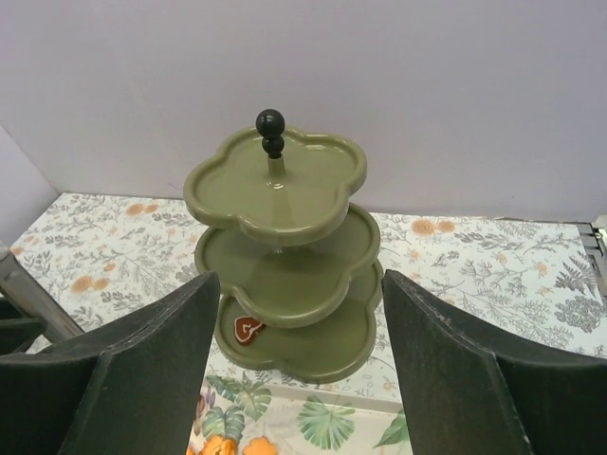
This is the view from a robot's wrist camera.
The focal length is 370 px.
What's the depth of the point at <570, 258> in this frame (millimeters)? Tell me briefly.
Close to 583 mm.
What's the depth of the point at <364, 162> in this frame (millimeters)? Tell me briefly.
Close to 409 mm.
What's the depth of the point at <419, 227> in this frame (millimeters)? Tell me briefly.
Close to 674 mm.
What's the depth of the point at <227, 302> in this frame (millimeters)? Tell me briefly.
Close to 607 mm.
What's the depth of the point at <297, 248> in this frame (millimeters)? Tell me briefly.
Close to 489 mm.
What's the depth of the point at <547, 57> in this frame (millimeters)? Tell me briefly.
Close to 467 mm.
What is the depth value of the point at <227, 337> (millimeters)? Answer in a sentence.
It's about 564 mm away.
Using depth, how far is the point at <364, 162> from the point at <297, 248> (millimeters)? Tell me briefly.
Somewhere around 147 mm.
